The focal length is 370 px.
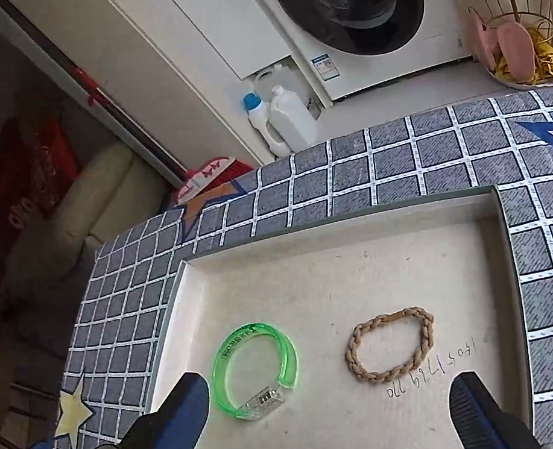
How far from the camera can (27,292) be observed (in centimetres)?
141.5

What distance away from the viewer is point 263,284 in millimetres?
324

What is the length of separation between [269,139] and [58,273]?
949mm

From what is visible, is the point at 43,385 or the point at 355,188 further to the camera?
the point at 43,385

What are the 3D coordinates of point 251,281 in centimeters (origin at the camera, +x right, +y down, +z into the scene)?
(-2.3, 5.2, 33.5)

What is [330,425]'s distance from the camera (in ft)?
0.707

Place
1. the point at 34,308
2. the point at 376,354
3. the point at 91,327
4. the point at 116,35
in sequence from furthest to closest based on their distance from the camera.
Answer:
the point at 34,308 → the point at 116,35 → the point at 91,327 → the point at 376,354

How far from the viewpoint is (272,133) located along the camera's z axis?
1381mm

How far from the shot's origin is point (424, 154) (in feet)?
1.004

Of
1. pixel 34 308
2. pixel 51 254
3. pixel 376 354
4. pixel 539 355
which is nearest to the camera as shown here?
pixel 539 355

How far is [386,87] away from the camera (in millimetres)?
1344

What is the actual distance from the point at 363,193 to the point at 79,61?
1.107 m

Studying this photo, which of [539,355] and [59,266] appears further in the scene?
[59,266]

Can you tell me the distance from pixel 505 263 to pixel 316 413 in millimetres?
164

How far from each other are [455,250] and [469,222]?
0.084 feet

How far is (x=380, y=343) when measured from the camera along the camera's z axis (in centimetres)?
22.9

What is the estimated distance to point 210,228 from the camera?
0.425 meters

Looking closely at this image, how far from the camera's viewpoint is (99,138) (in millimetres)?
1401

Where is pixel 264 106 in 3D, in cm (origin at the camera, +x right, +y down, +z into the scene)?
(-5.3, -44.2, 134.1)

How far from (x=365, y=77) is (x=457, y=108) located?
1.103 metres

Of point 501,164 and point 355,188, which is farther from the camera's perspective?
point 355,188

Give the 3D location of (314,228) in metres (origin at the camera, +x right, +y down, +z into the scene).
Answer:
(0.029, 0.003, 0.289)

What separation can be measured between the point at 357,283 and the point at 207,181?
1.061m
